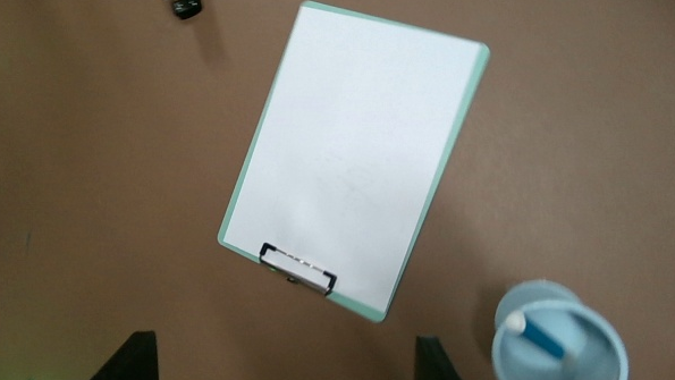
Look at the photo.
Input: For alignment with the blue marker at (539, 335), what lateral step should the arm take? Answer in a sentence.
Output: Lining my fingers up with the blue marker at (539, 335) takes a sideways move of 20.7 cm right.
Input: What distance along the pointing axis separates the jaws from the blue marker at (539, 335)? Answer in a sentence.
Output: The gripper's remaining advance to be level with the blue marker at (539, 335) is 21.0 cm.
